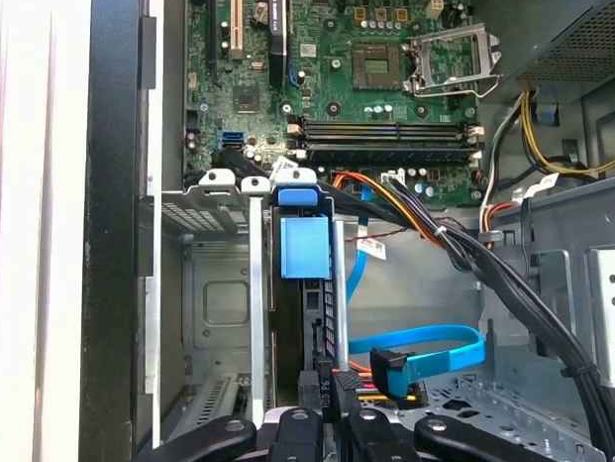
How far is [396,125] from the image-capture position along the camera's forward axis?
1.059 feet

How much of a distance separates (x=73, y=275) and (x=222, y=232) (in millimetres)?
124

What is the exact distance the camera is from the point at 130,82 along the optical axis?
0.153 m

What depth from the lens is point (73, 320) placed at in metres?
0.304

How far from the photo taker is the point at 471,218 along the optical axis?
1.093ft

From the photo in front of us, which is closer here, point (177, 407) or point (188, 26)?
point (177, 407)

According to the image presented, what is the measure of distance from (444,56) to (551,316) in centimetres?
23.5

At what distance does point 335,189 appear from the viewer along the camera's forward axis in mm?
247

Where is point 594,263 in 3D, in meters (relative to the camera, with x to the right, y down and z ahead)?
(0.131, 0.015, 0.179)

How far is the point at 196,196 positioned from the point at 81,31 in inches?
10.34

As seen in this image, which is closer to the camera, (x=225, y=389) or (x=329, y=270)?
(x=329, y=270)

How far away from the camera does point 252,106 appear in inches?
12.58

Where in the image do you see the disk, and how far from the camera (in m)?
[306,292], 0.172 m

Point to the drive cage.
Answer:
(210, 292)

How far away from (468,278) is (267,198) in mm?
234

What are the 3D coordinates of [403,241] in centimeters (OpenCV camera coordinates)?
(8.2, 0.9, 33.8)

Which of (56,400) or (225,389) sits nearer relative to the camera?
(225,389)

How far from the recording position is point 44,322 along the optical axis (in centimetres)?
30.1

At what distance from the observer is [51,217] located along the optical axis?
312 millimetres
